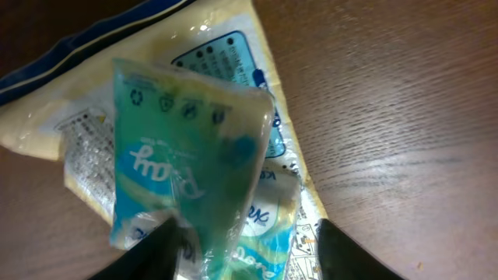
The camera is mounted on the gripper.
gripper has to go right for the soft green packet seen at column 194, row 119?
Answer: Nope
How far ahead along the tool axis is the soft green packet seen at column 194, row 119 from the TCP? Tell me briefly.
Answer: It's 0.8 centimeters.
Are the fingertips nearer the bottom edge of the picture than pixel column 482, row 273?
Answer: Nope.
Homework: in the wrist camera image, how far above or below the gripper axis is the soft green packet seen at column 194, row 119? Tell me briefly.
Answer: Target offset 4.2 centimeters up.
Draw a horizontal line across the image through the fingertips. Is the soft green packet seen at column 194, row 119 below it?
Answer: Nope.
